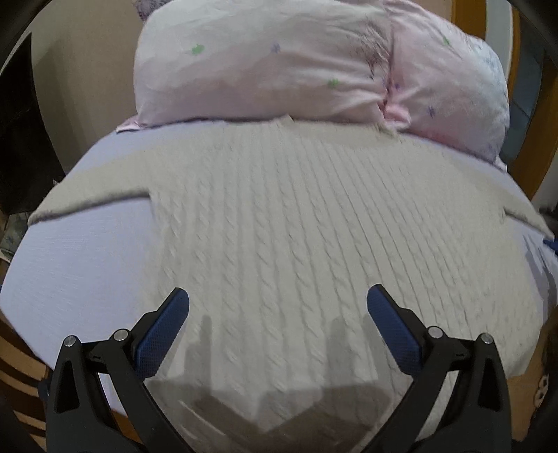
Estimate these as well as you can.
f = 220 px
I need to know which is nearer the camera, the point at (408, 369) or the point at (196, 179). Answer in JSON.
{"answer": "point at (408, 369)"}
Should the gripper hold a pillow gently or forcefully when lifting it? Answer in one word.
Gently
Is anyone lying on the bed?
No, nobody is.
What's farther from the viewpoint: the point at (219, 101) or the large pink pillow at (279, 59)? Answer in JSON.
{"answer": "point at (219, 101)"}
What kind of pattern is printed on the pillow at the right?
A small floral print
Estimate, in the real 3D scene, the distance from the point at (108, 121) to the large pink pillow at (279, 59). Answer in cm. Answer in JSON.
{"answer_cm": 61.5}
